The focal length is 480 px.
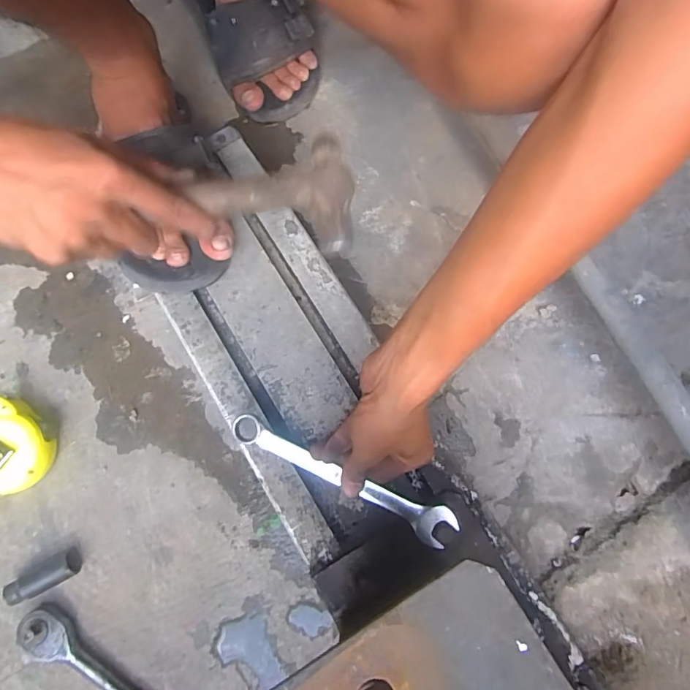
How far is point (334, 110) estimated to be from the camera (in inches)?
22.02

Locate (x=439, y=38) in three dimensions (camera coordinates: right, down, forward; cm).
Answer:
(5.0, -16.2, 25.1)

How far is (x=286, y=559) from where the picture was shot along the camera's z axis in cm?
44.9

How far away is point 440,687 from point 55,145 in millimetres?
332

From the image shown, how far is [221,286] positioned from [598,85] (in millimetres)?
346

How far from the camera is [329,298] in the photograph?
0.451 m

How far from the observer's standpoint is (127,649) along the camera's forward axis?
430 mm

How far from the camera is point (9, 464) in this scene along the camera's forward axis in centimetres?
43.8

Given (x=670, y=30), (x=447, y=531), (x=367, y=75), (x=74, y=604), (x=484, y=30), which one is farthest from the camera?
(x=367, y=75)

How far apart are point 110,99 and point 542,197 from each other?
0.374m

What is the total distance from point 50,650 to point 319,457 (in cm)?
29.3

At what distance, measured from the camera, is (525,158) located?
0.236 meters

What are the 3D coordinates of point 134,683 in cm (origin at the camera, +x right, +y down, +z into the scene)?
(-18.6, 29.9, 42.1)

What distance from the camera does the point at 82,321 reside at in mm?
505

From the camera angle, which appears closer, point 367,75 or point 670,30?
point 670,30

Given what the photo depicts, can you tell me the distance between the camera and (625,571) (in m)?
0.438

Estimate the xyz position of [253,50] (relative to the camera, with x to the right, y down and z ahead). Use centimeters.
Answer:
(-9.9, -31.8, 51.5)

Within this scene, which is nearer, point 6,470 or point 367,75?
point 6,470

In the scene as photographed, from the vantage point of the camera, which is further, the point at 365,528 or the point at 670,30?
the point at 365,528

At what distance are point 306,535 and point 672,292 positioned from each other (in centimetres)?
43.9

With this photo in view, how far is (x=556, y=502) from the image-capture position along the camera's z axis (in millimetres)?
449

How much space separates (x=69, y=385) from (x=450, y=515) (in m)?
0.397

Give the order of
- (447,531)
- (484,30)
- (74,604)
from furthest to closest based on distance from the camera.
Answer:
1. (74,604)
2. (447,531)
3. (484,30)
